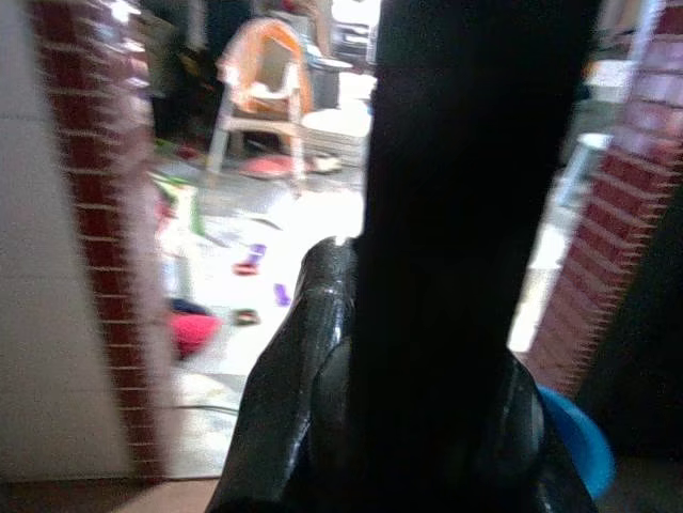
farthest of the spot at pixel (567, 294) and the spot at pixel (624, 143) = spot at pixel (567, 294)
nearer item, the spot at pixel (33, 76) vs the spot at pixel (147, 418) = spot at pixel (33, 76)
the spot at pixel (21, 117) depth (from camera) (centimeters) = 54.1
